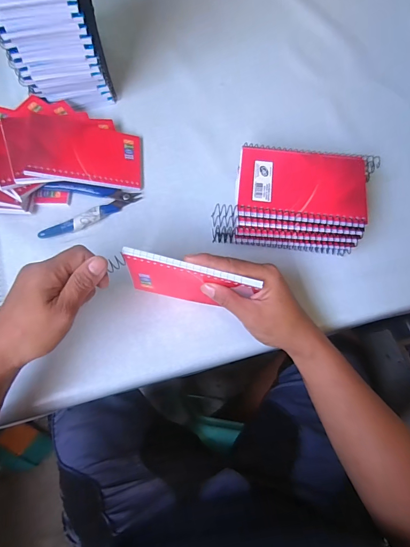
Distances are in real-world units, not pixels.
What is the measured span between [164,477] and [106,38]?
0.617 metres

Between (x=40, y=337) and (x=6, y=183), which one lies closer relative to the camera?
(x=40, y=337)

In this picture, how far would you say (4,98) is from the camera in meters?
0.455

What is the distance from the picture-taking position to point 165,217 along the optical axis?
0.401 m

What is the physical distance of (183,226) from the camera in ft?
1.305

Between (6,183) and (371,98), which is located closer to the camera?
(6,183)

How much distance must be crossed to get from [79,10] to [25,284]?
294mm

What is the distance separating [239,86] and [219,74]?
3.7cm

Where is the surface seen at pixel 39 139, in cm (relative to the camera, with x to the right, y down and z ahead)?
(-19.3, -15.5, 37.5)

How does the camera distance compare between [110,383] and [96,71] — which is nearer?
[110,383]

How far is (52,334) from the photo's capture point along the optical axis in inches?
10.12

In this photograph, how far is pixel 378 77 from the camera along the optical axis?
50.2 cm

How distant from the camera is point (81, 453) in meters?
0.450

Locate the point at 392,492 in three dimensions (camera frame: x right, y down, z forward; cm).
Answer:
(16.3, 19.0, 28.7)

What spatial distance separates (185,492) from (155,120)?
19.11 inches

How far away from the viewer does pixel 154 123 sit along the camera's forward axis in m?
0.451

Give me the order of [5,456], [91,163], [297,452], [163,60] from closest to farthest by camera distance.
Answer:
[91,163] < [297,452] < [163,60] < [5,456]

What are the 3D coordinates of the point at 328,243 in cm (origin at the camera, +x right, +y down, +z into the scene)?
(13.3, -3.2, 36.1)

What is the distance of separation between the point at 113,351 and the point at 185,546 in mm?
194

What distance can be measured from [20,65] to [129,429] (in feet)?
1.606

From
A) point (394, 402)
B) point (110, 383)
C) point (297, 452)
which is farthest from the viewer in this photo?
point (394, 402)

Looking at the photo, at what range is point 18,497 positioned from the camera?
3.147ft

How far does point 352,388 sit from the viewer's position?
0.307 meters
